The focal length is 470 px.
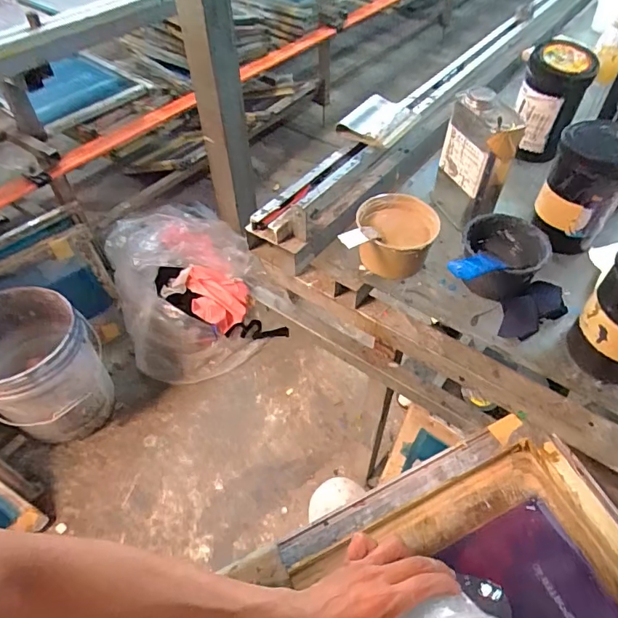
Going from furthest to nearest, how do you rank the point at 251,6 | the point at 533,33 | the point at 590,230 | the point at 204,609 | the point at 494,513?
the point at 251,6
the point at 533,33
the point at 590,230
the point at 494,513
the point at 204,609

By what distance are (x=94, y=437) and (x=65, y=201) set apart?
26.43 inches

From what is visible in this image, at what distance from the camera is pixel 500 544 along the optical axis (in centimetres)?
56.3

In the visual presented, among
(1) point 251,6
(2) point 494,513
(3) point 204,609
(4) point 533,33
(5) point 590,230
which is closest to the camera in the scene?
(3) point 204,609

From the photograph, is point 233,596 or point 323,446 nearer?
point 233,596

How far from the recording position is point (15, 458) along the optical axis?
135.5 centimetres

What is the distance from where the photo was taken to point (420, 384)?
0.693m

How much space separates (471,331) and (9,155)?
1838 millimetres

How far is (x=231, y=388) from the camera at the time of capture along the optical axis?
1557mm

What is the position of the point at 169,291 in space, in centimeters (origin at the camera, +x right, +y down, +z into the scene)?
(-44.6, -5.4, 156.7)

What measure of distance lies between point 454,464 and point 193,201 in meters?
1.566

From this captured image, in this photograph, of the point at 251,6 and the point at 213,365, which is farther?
the point at 251,6

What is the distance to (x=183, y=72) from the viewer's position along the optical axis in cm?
175.2

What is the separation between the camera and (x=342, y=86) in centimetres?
264.5

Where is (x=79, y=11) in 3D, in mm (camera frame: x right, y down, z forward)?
(-444, -582, 990)

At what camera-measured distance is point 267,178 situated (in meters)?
2.296

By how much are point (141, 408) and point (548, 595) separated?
4.015 ft

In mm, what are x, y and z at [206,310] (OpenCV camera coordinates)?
(-334, 9, 1600)

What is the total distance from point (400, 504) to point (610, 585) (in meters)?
0.262

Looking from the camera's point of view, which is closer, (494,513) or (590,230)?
(494,513)

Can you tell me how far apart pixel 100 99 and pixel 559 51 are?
1.399 metres

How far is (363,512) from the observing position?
0.566 metres

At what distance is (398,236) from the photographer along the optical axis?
0.699 m
